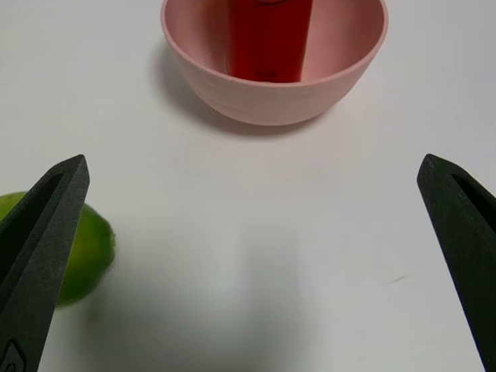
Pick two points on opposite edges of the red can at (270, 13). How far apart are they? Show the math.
Real size ≈ 5.2 cm
Edges: (229, 13), (310, 13)
Apparent size = 310 - 229 = 81 px
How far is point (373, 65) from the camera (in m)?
0.367
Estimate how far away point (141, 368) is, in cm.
23.7
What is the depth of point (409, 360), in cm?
23.6
